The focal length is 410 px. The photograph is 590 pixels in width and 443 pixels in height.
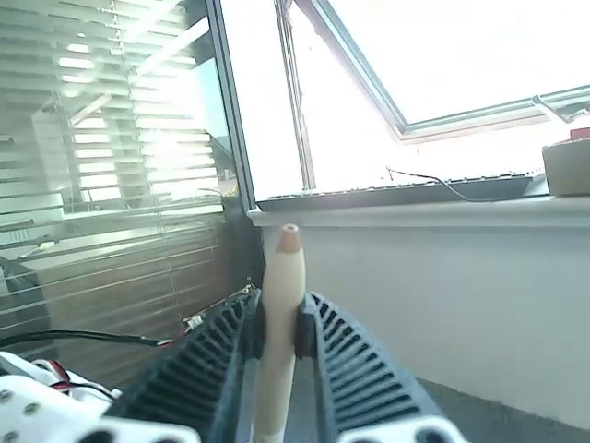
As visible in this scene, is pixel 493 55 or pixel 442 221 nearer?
pixel 442 221

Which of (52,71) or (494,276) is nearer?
(494,276)

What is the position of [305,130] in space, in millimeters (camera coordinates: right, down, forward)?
(0, -207, 940)

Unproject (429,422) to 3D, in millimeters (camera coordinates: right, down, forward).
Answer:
(23, 37, 77)

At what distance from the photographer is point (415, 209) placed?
53.4 cm

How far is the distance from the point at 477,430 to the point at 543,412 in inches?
3.57

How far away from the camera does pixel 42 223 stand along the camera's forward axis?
2.095 feet

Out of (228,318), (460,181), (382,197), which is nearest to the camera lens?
(228,318)

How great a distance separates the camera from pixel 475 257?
20.70 inches

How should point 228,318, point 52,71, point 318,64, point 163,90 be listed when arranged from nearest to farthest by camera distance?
point 228,318, point 52,71, point 163,90, point 318,64

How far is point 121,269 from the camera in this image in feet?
2.316

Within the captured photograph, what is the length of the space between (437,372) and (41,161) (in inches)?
26.52

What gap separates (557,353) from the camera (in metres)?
0.480

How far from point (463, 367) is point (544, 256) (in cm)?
20.4

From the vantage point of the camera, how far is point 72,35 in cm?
66.3

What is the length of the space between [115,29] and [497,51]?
2.155 feet

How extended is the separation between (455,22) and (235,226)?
1.850 ft

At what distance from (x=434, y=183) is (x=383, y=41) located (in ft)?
1.670

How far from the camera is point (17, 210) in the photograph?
24.25 inches

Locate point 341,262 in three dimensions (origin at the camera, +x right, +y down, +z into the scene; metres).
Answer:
(0.061, 0.069, 0.709)

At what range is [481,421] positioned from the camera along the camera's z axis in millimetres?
492

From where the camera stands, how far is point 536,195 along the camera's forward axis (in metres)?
0.445

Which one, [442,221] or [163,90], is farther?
[163,90]
